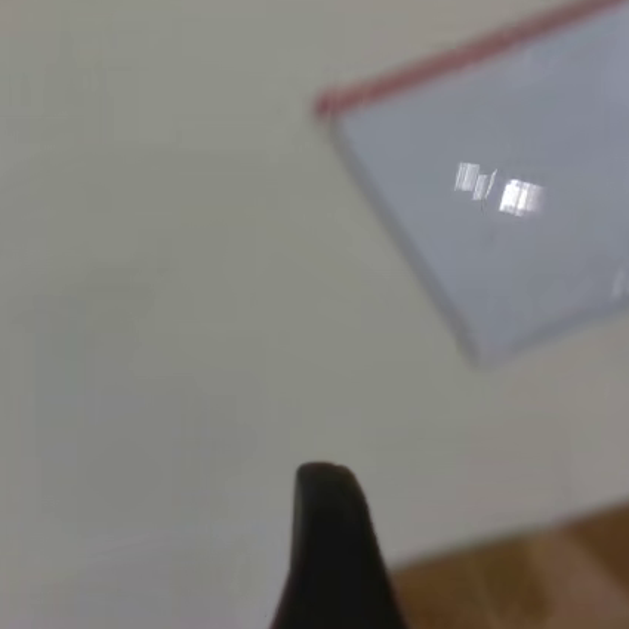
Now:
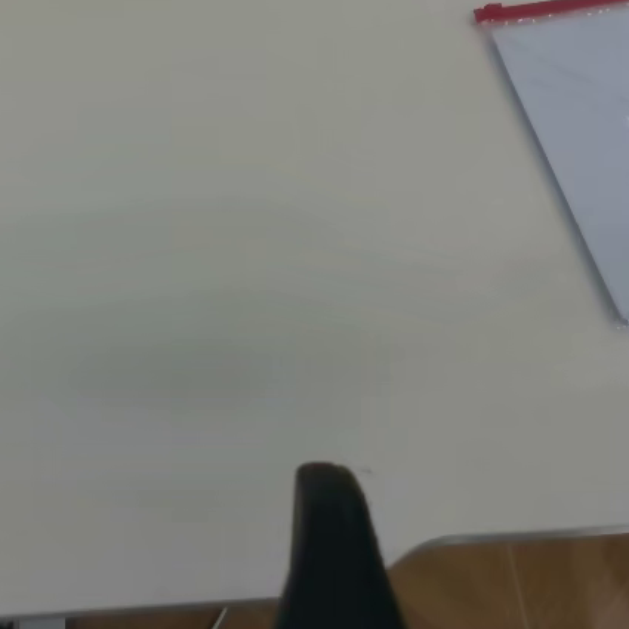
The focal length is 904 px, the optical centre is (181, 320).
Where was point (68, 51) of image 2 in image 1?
out of view
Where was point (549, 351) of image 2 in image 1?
[418, 399]
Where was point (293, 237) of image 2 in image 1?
[188, 338]
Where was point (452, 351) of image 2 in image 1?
[339, 415]
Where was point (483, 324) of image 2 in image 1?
[360, 386]
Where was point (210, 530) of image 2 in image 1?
[165, 620]
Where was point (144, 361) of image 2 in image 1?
[80, 479]
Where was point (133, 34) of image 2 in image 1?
[12, 171]
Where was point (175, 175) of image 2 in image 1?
[75, 299]
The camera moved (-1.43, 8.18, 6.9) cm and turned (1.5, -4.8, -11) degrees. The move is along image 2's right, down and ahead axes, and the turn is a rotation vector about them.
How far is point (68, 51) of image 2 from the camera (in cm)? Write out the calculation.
Same point in image 1: out of view, so can't triangulate
Depth by eye ≈ 59.3 cm
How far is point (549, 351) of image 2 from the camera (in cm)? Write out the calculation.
Same point in image 1: (418, 399)
Lens distortion: small
Corrected for the turn = (418, 399) rotated by (-1.5, 4.8, 11) degrees = (479, 478)
Shift in y = 478 - 351 = 127 px
Pixels from centre = 478 - 320 = 158 px
Depth = (focal length · move down - pixels from centre · move ahead) / shift = (904 · 8.18 - 158 · 6.9) / 127 = (7394.72 - 1090.2) / 127 = 6304.52 / 127 = 49.6 cm
